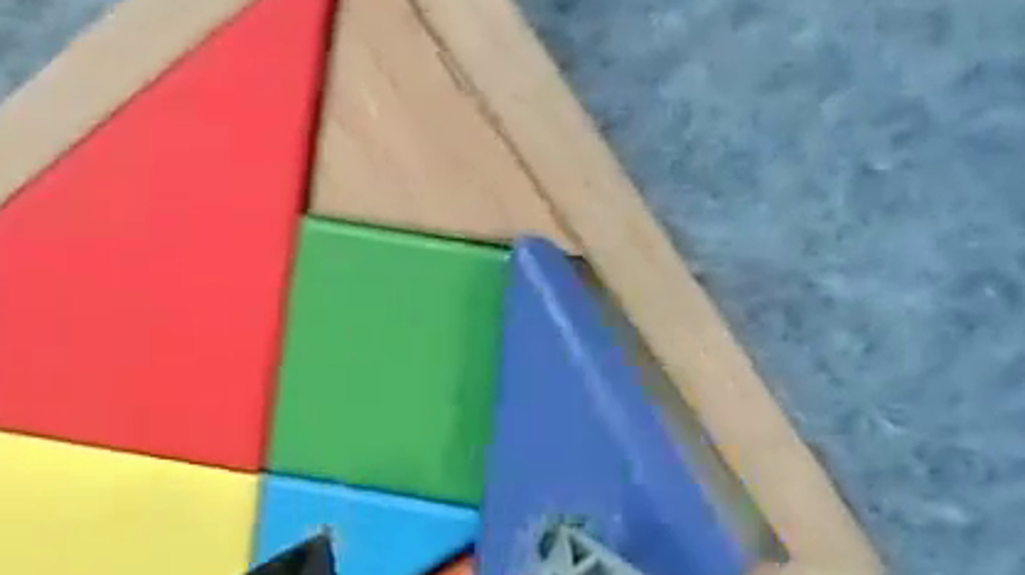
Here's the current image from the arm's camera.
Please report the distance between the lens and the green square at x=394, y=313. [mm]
It's about 147 mm away.
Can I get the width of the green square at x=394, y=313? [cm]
I'd say 2.9 cm.
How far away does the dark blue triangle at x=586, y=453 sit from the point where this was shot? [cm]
I'd say 14.6 cm.
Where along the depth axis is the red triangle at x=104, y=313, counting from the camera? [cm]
Roughly 15.0 cm.
